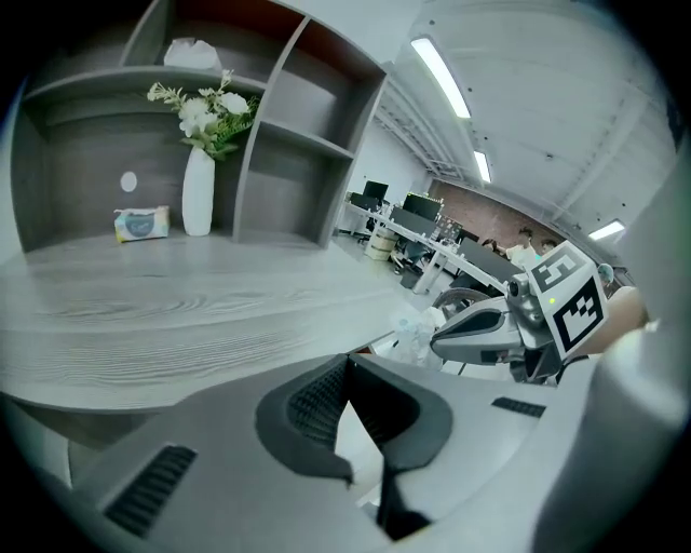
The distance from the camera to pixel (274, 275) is 28.3cm.
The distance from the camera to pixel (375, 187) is 281.1cm.
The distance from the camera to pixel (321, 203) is 49.2cm.
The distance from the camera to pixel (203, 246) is 27.2cm.
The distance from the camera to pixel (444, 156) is 306.8cm.
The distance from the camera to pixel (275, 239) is 42.6cm.
